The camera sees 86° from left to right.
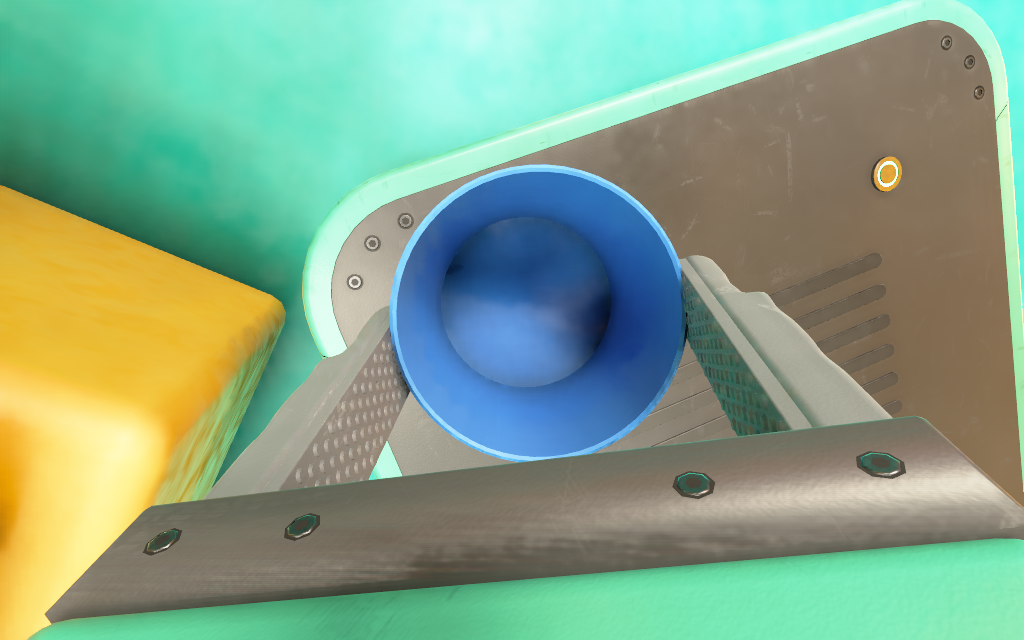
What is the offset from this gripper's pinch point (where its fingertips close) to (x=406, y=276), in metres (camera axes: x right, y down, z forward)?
(-0.042, -0.012, -0.016)

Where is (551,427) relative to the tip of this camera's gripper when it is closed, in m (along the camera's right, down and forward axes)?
(0.004, 0.040, 0.008)

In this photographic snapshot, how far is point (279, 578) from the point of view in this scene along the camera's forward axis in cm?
6.5

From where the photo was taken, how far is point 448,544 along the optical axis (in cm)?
6.4

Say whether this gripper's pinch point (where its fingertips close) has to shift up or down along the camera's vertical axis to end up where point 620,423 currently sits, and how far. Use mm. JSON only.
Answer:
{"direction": "down", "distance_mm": 34}

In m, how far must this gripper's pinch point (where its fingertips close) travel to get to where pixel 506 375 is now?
0.069

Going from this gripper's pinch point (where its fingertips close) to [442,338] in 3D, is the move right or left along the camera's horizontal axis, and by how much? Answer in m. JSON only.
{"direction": "left", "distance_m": 0.039}

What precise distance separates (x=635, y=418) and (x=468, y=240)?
11.4cm

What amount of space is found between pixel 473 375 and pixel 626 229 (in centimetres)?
9.4

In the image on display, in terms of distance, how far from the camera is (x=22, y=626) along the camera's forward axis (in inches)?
8.86

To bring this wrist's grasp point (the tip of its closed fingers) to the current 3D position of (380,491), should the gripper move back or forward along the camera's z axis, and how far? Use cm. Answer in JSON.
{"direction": "back", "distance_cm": 10.9}

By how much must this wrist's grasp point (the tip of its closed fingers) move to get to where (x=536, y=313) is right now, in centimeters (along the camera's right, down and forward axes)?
(0.1, -0.1, 6.1)

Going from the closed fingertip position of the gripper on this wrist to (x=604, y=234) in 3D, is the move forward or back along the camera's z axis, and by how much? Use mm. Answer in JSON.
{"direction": "forward", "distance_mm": 26}

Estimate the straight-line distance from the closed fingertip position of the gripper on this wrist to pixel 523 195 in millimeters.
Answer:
44

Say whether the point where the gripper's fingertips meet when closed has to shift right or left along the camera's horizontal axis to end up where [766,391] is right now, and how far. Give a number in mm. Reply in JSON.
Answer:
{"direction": "right", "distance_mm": 36}

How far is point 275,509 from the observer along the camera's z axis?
0.253ft

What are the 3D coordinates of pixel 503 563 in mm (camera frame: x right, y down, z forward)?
(-1, 27, 60)

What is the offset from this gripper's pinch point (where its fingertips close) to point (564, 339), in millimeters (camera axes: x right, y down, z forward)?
(14, 10, 62)

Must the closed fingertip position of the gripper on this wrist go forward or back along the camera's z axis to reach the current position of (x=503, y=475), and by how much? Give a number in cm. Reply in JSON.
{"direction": "back", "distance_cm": 11.1}

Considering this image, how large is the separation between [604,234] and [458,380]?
0.262 feet
